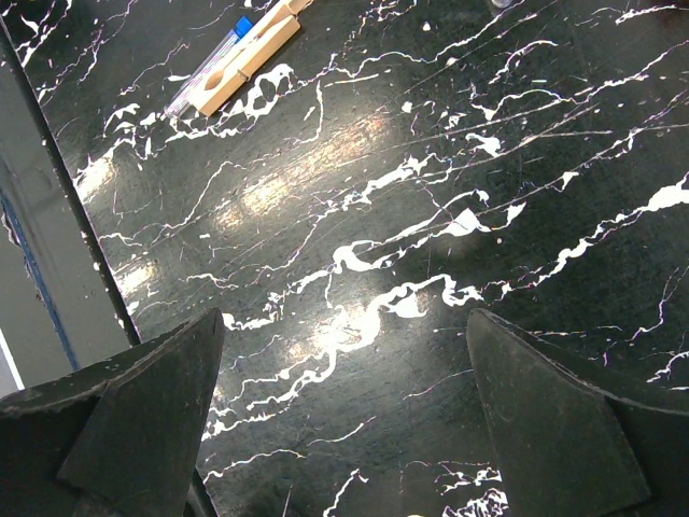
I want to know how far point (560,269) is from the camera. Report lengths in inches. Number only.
9.4
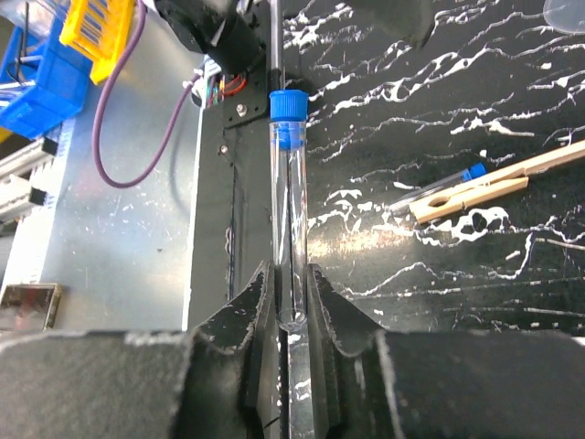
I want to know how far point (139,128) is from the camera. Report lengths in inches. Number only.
22.6
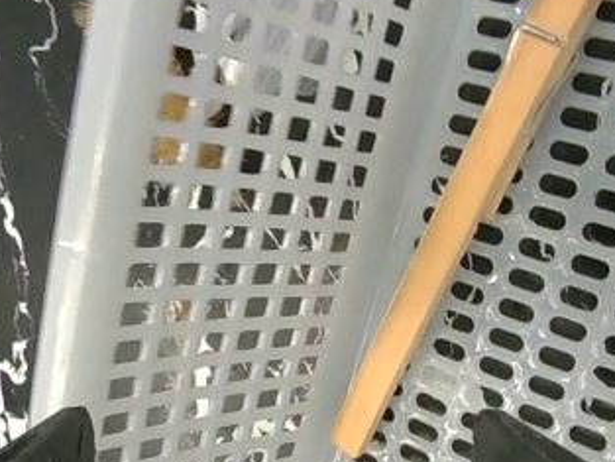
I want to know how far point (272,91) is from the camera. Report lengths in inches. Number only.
8.1
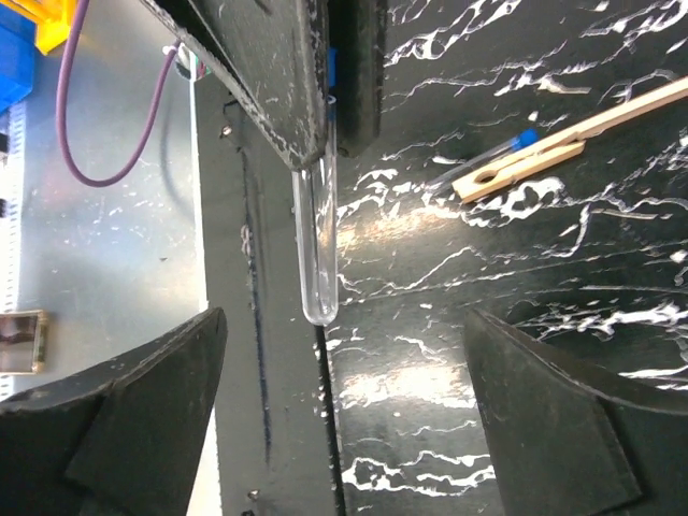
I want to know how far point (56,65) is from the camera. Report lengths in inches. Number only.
24.3
